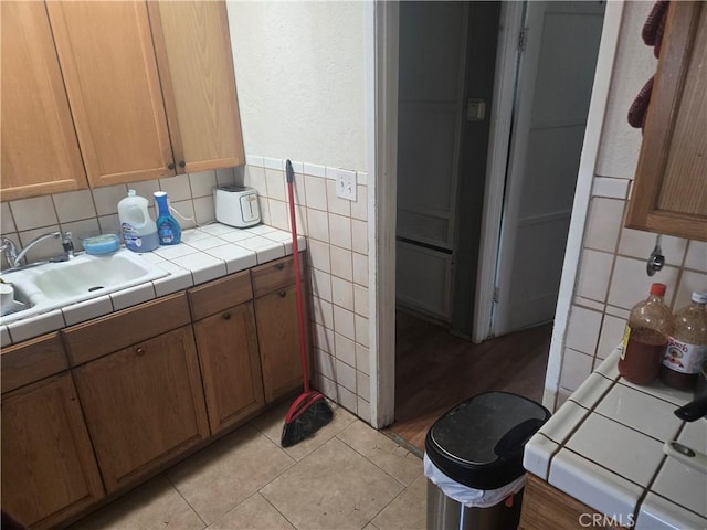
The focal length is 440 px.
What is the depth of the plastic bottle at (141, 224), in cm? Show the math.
Opposite edges: (131, 189), (143, 252)
Actual size ≈ 27.0 cm
Apparent size = sqrt((143 - 131)^2 + (252 - 189)^2) = 64 px
Depth = focal length * actual size / apparent size = 440 * 27.0 / 64 = 185.6 cm
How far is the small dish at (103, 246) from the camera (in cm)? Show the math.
Opposite edges: (83, 248), (120, 241)
Actual size ≈ 15.2 cm
Apparent size = sqrt((120 - 83)^2 + (248 - 241)^2) = 38 px
Depth = focal length * actual size / apparent size = 440 * 15.2 / 38 = 176.0 cm
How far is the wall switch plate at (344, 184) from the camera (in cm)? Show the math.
Opposite edges: (345, 170), (346, 200)
Actual size ≈ 11.5 cm
Apparent size = sqrt((346 - 345)^2 + (200 - 170)^2) = 30 px
Depth = focal length * actual size / apparent size = 440 * 11.5 / 30 = 168.7 cm
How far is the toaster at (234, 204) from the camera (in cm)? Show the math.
Opposite edges: (214, 207), (260, 207)
Actual size ≈ 22.2 cm
Apparent size = 260 - 214 = 46 px
Depth = focal length * actual size / apparent size = 440 * 22.2 / 46 = 212.3 cm
